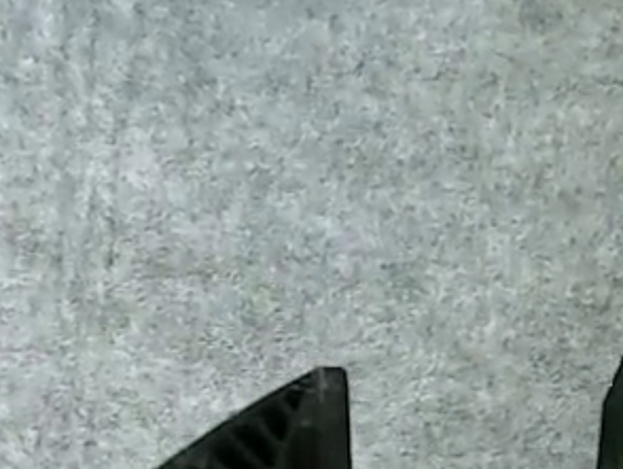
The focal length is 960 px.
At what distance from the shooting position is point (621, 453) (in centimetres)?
10.7

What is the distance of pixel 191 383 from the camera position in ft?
0.822

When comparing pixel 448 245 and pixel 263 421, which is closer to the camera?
pixel 263 421

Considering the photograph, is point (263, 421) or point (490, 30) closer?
point (263, 421)

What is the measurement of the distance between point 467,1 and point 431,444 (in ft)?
0.377

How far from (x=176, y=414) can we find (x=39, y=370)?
0.037 meters

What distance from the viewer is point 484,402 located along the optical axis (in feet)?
0.808

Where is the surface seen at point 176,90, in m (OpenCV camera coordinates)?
(-0.030, -0.033, 0.222)

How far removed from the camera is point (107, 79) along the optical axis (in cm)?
22.3

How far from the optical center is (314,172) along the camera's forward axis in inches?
8.93

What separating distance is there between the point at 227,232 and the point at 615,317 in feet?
0.321

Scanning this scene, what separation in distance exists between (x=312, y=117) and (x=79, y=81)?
0.174 feet

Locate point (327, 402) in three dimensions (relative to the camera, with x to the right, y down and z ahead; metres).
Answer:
(0.002, 0.022, 0.125)

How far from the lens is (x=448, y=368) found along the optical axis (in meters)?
0.244

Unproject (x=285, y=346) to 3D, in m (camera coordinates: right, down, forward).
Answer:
(-0.007, 0.028, 0.245)

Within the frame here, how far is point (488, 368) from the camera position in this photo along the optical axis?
9.55 inches

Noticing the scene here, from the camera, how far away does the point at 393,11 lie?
8.32 inches

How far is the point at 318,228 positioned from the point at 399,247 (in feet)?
0.066

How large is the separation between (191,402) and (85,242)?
0.163 feet

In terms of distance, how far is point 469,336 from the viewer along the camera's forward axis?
240 mm
